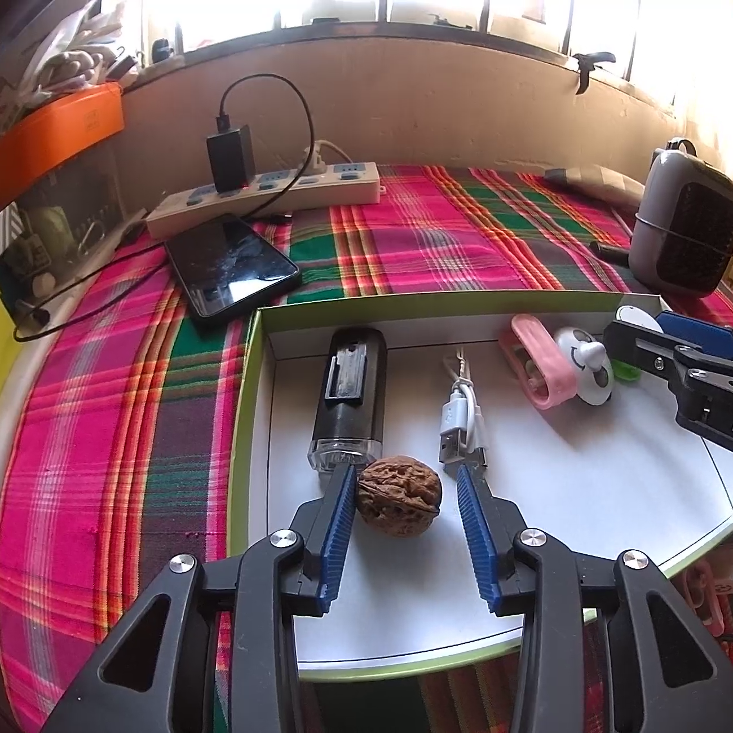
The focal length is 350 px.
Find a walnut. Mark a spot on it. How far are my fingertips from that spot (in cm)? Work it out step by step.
Where the fingertips would meet: at (405, 474), depth ≈ 13.1 cm
Walnut: at (400, 497), depth ≈ 10.9 cm
Forward = object depth − fingertip depth = 10.9 − 13.1 = -2.2 cm
Right of the fingertips ≈ -0.2 cm
Down from the fingertips ≈ 0.2 cm
Total distance = √(forward² + right² + down²) = √((-2.2)² + (-0.2)² + 0.2²) = 2.2 cm
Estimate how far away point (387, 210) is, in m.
0.302
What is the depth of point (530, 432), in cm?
15.5
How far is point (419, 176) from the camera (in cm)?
37.9
